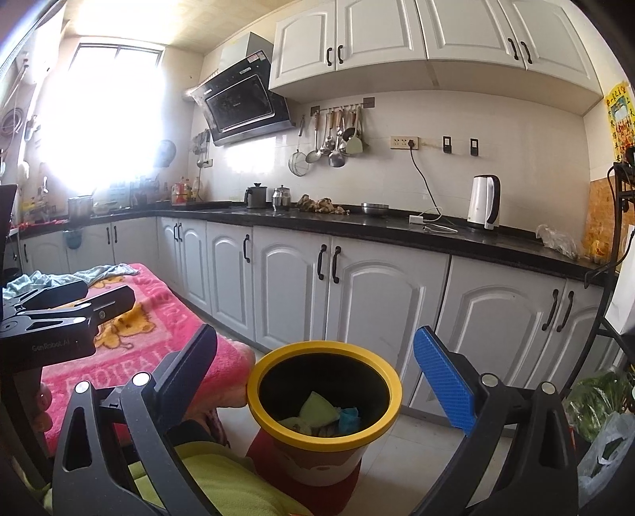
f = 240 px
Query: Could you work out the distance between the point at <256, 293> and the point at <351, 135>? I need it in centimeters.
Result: 97.7cm
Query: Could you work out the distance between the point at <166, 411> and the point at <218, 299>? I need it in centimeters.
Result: 135.1cm
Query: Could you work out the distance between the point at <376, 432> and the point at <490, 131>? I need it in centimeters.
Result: 130.2cm
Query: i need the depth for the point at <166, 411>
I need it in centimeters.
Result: 6.6cm
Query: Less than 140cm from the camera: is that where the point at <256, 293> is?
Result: yes
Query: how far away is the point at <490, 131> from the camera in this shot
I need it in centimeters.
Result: 84.2cm
